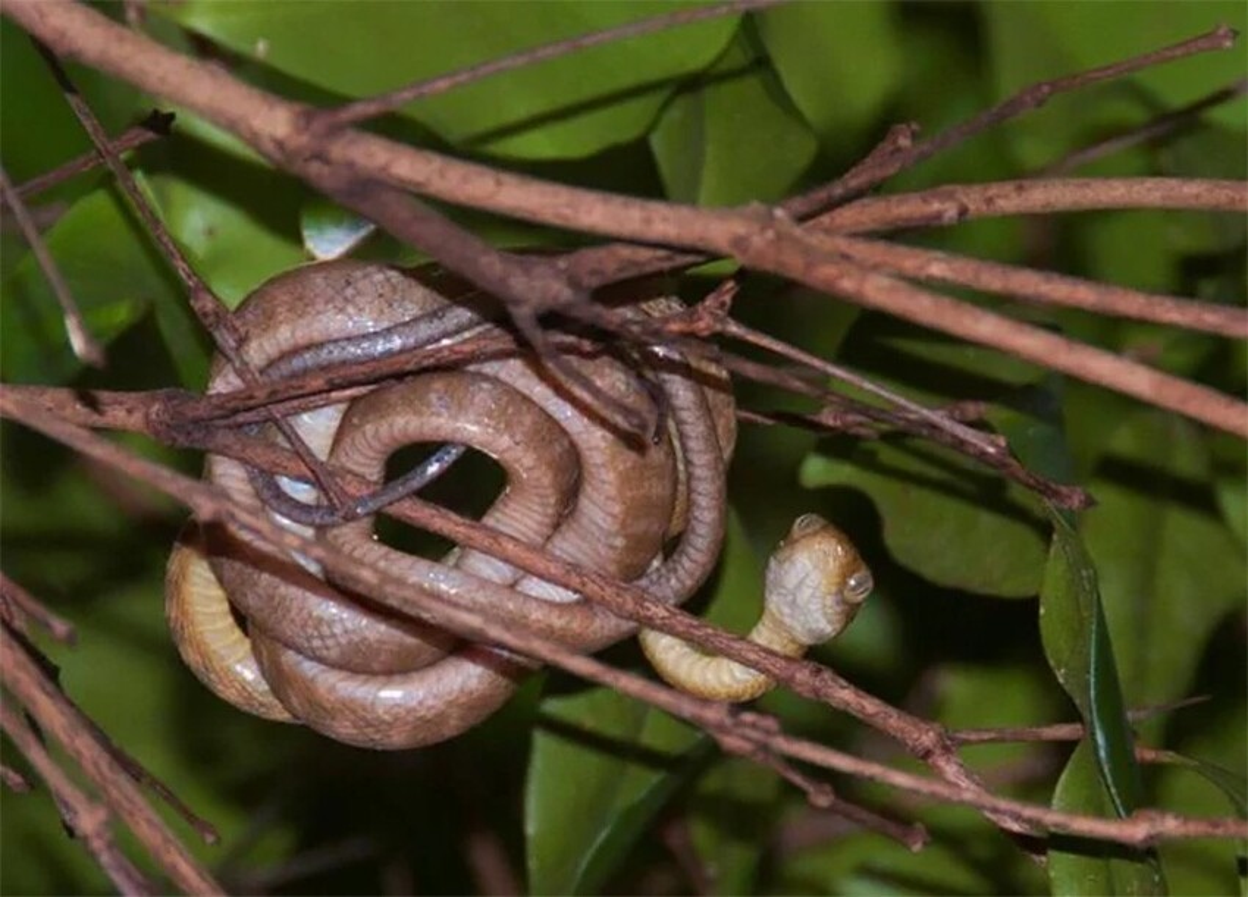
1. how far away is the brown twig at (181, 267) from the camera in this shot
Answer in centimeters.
54.0 centimeters.
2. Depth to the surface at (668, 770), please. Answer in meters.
0.686 meters.
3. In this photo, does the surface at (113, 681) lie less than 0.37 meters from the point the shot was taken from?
Nope.
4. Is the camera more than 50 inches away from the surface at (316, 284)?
Nope.
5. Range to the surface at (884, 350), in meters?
0.685 meters.
